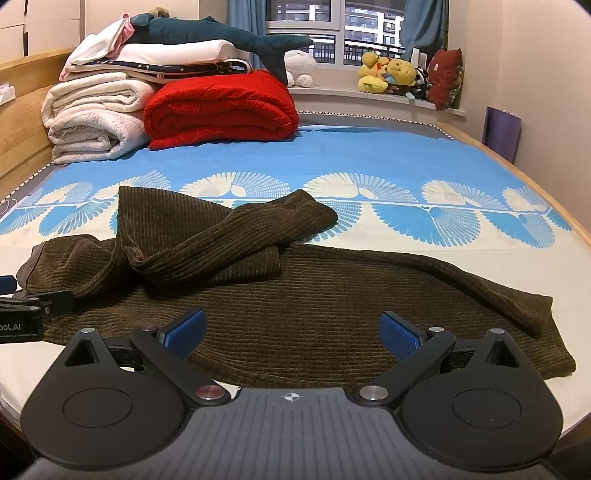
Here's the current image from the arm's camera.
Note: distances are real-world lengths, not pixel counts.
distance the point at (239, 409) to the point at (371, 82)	158.1 cm
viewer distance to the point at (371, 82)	125.6 cm
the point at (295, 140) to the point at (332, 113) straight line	52.9 cm
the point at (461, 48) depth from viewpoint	105.2 cm
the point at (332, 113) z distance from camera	134.7 cm
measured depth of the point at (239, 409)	5.2 cm
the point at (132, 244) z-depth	35.8 cm
